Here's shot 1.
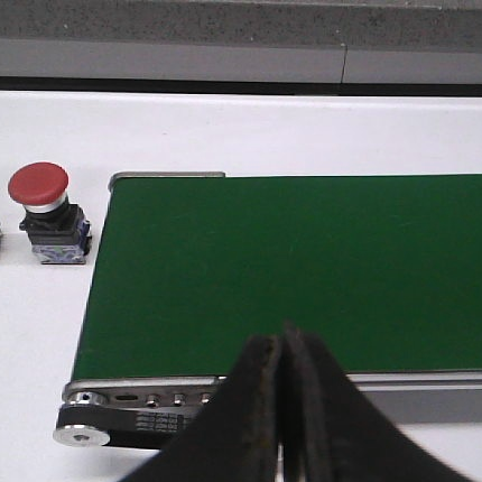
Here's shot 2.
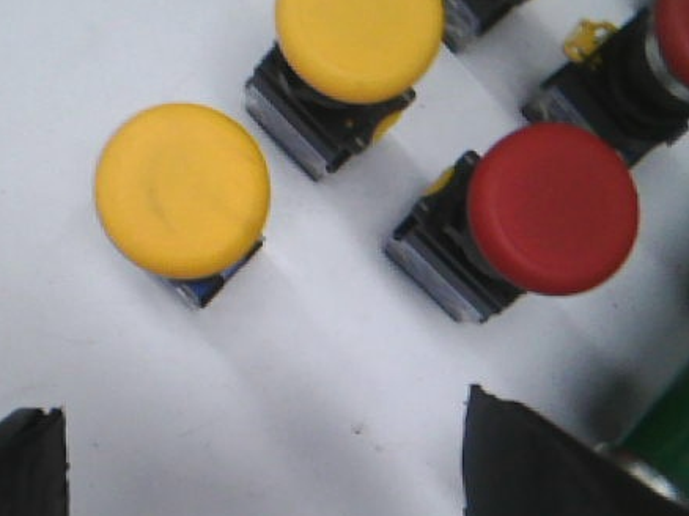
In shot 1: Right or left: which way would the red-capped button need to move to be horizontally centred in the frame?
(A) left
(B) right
(B) right
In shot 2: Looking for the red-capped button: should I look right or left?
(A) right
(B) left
(A) right
